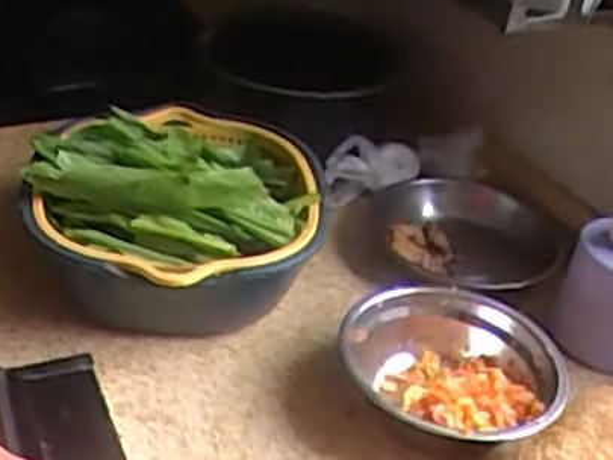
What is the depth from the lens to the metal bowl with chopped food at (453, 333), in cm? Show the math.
Edges: (340, 324), (568, 401)
Physical size across the view ≈ 17.0 cm
Size in the image = sqrt((568 - 340)^2 + (401 - 324)^2) = 241 px
Focal length ≈ 900 px
Distance = focal length * physical size / size in the image = 900 * 17.0 / 241 = 63.5 cm
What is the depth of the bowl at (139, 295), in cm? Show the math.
Edges: (41, 253), (323, 170)
Physical size across the view ≈ 23.7 cm
Size in the image = sqrt((323 - 41)^2 + (253 - 170)^2) = 294 px
Distance = focal length * physical size / size in the image = 900 * 23.7 / 294 = 72.6 cm
